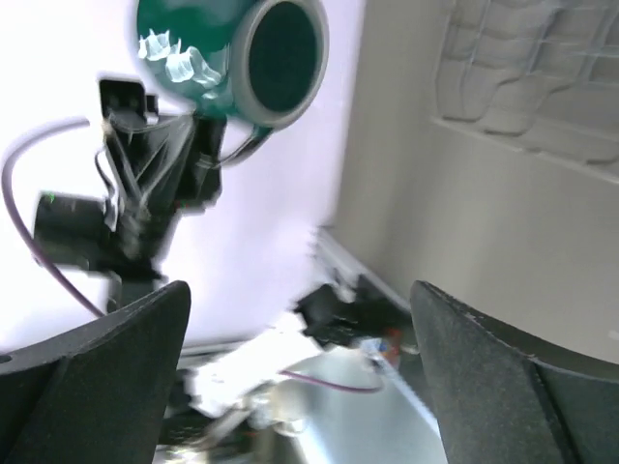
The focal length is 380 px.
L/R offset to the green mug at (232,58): 0.039 m left
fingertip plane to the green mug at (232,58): 0.130 m
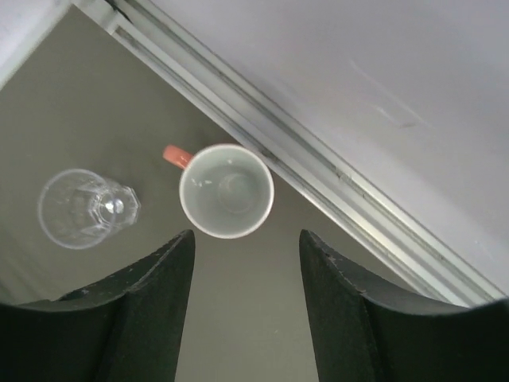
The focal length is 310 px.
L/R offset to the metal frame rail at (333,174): 0.084 m right
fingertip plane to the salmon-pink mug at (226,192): 0.123 m
